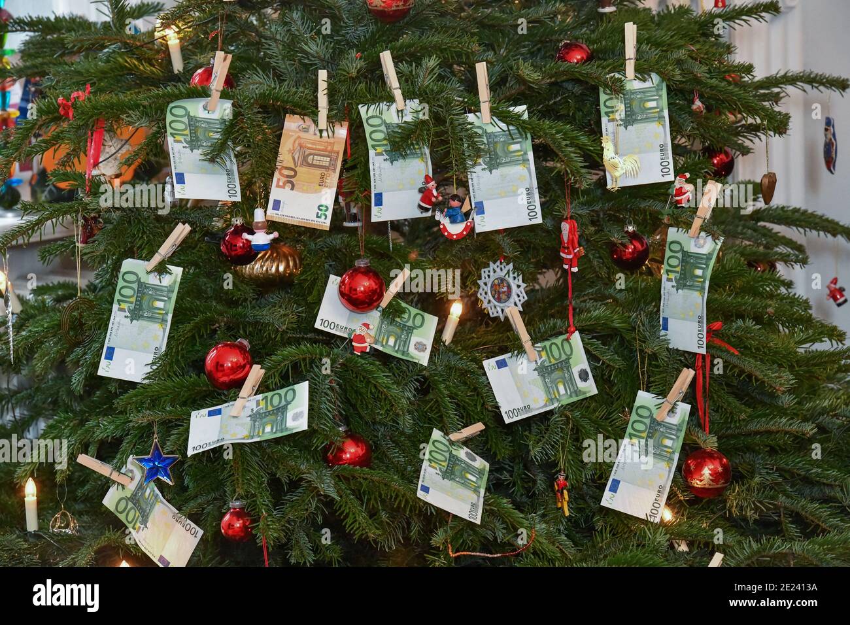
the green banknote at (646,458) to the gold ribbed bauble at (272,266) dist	0.5 m
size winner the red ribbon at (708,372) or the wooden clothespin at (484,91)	the red ribbon
